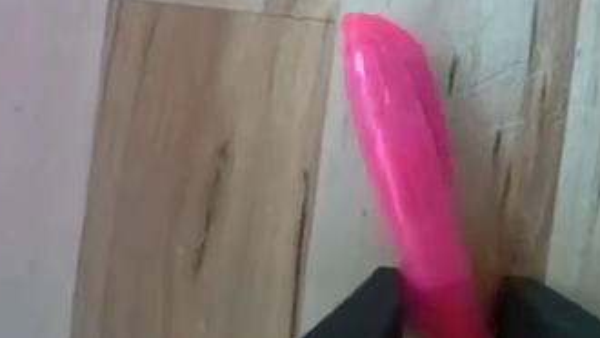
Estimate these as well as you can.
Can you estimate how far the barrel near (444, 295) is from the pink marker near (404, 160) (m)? ~0.017 m.
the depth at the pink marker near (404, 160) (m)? ~0.068 m.
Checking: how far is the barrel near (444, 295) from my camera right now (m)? ~0.068 m.
